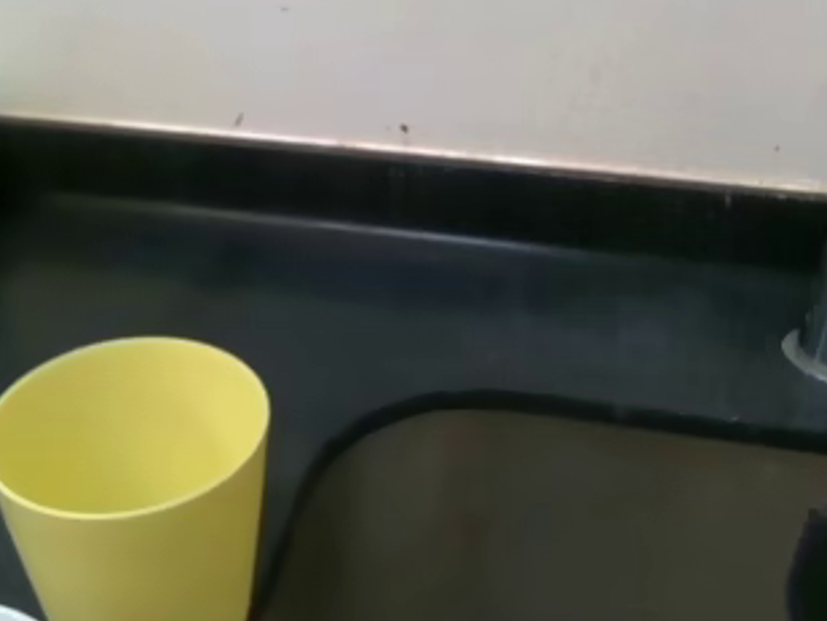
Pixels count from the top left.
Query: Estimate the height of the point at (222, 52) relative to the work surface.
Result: It's 9.2 centimetres up.
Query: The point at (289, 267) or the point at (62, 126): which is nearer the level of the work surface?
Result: It's the point at (289, 267).
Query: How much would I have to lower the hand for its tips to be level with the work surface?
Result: The tips are 16.6 centimetres up.
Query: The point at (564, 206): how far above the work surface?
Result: It's 2.6 centimetres up.
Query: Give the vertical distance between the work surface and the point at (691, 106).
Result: It's 8.1 centimetres up.
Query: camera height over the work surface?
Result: The camera is at 24.1 centimetres.
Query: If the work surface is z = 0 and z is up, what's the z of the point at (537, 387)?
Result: It's 0.0 centimetres up.
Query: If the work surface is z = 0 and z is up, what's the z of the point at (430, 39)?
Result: Its height is 10.7 centimetres.
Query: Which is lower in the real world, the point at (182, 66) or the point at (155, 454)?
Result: The point at (155, 454) is lower.
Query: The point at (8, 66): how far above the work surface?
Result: It's 7.4 centimetres up.
